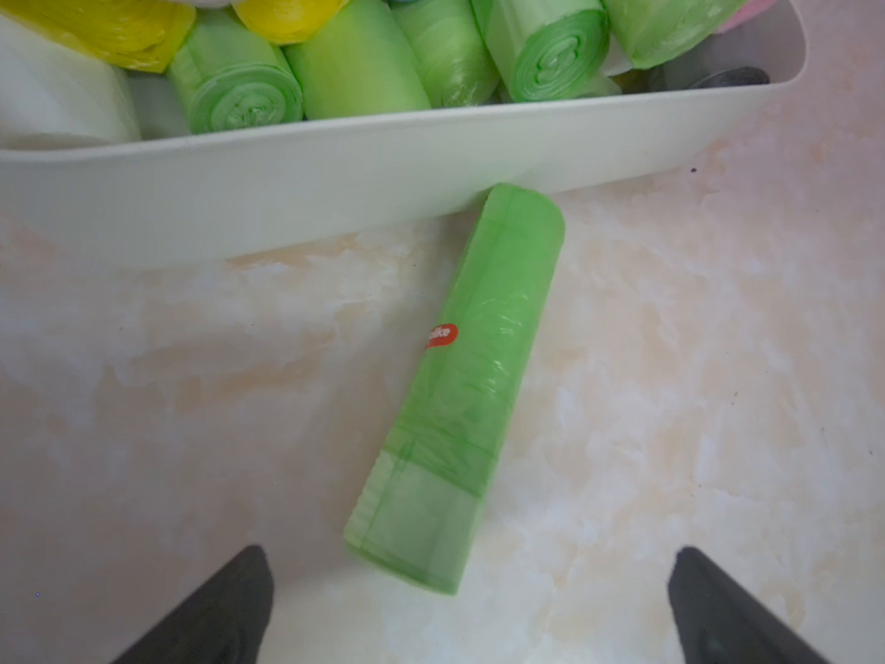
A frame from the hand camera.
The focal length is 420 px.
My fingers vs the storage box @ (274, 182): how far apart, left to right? From here, 60 mm left.
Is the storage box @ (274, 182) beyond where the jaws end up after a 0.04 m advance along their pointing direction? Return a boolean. true
